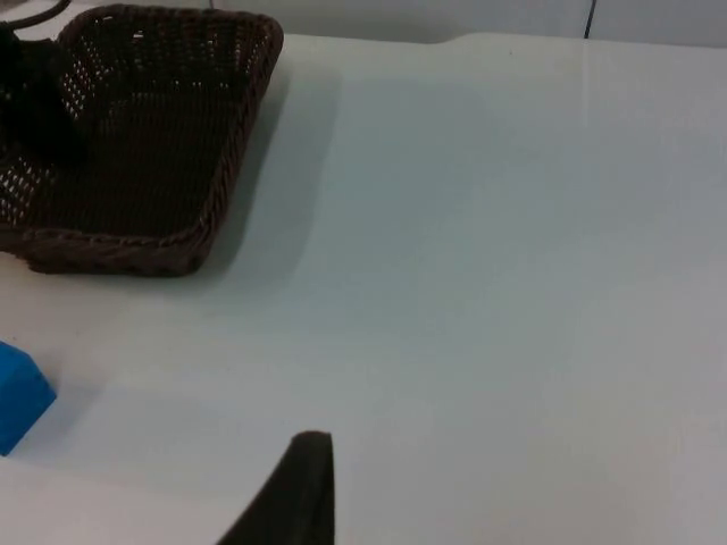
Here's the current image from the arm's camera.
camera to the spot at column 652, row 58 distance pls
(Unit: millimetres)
689 millimetres
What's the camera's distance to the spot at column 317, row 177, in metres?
0.586 metres
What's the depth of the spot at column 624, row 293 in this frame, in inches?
19.5 inches
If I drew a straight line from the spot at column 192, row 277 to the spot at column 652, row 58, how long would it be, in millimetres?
499 millimetres
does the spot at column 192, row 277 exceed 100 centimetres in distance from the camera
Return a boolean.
False
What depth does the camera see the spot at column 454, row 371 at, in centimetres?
45.5 centimetres
